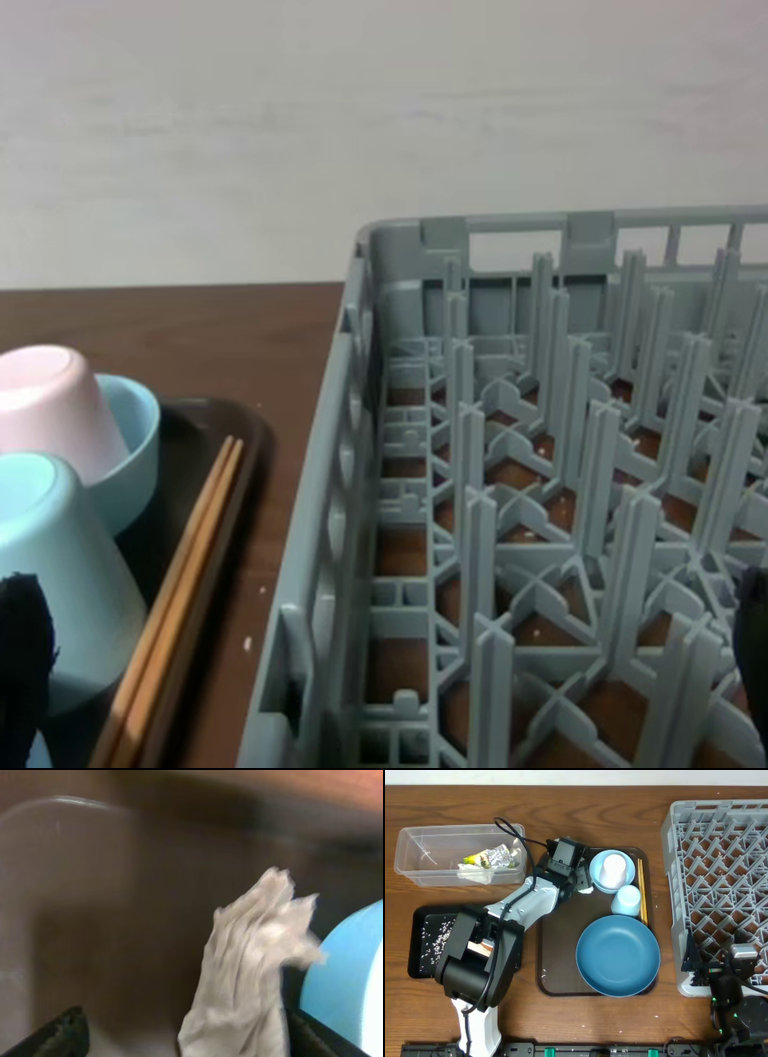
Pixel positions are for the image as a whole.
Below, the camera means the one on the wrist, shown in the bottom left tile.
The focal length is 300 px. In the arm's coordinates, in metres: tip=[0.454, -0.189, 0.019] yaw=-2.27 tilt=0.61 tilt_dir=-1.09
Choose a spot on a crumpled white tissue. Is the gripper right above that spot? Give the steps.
Crumpled white tissue: pixel (245, 980)
Spot straight below the gripper: (176, 1022)
Offset right in the image ≈ 0.013 m
Offset up in the image ≈ 0.016 m
Image right, in the arm's axes = (cos(yaw), sin(yaw)) = (cos(-2.27), sin(-2.27)) = (-0.644, -0.765)
Image up, in the arm's axes = (-sin(yaw), cos(yaw)) = (0.765, -0.644)
Move = offset right * image right + offset up * image up = 0.013 * (-0.644, -0.765) + 0.016 * (0.765, -0.644) = (0.004, -0.020) m
Goal = tip + move = (0.454, -0.189) + (0.004, -0.020) = (0.458, -0.209) m
Length of the move = sqrt(0.004^2 + (-0.020)^2) = 0.02040 m
Lined up (within 0.02 m)? 0.02040 >= 0.02, so no
